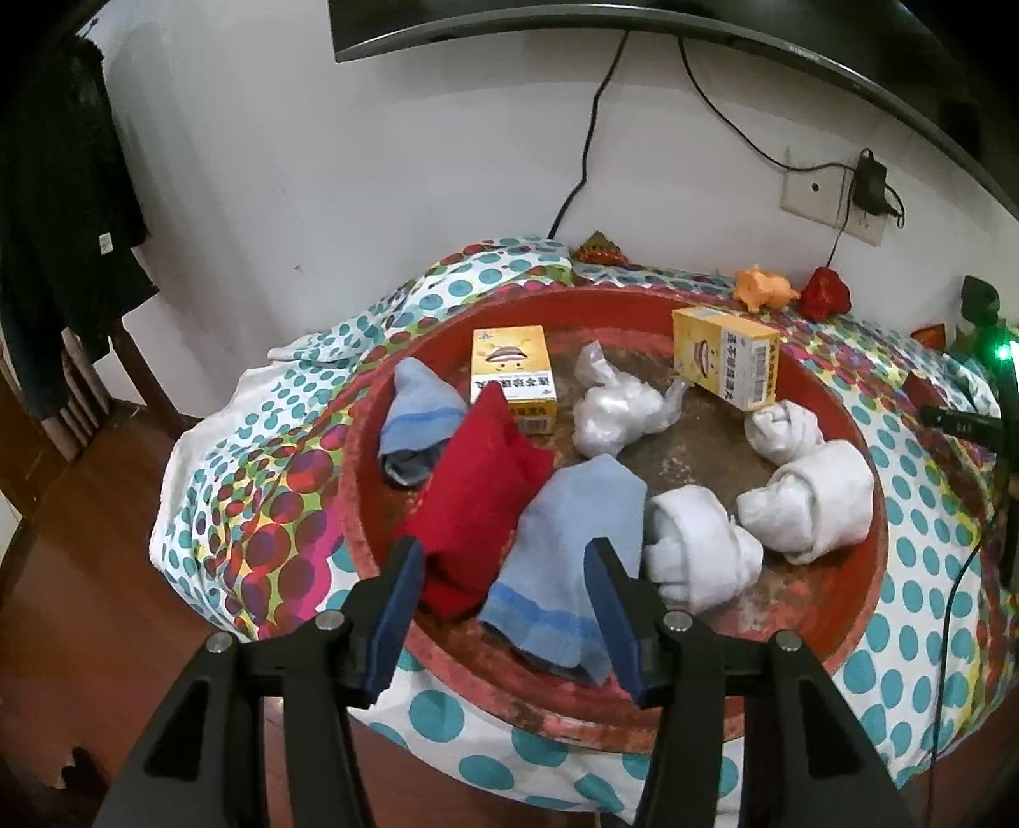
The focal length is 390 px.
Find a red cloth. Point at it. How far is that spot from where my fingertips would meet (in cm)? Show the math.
Where the fingertips would meet: pixel (502, 539), depth ~ 13.1 cm
Red cloth: pixel (486, 476), depth ~ 16.3 cm
Ahead = object depth - fingertip depth = 16.3 - 13.1 = 3.2 cm
Right of the fingertips ~ -0.7 cm
Down from the fingertips ~ -1.9 cm
Straight-line distance = sqrt(ahead**2 + right**2 + down**2) = sqrt(3.2**2 + (-0.7)**2 + (-1.9)**2) = 3.8 cm
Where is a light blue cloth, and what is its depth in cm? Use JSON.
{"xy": [539, 605], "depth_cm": 14.3}
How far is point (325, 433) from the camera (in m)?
0.252
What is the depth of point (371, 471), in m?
0.200
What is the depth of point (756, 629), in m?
0.145
